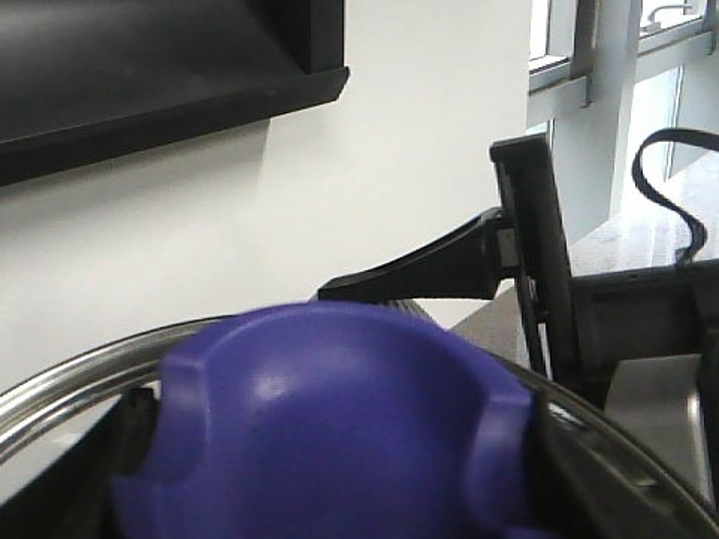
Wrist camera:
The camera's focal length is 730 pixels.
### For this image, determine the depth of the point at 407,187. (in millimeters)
Its depth is about 689 millimeters.

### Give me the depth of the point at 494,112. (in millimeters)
Its depth is about 769 millimeters.

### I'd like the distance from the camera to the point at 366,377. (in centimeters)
About 12.1 centimeters from the camera.

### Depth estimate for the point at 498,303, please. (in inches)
Roughly 34.1 inches from the viewpoint.

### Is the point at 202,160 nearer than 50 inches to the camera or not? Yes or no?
yes

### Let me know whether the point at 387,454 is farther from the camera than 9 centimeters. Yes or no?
yes

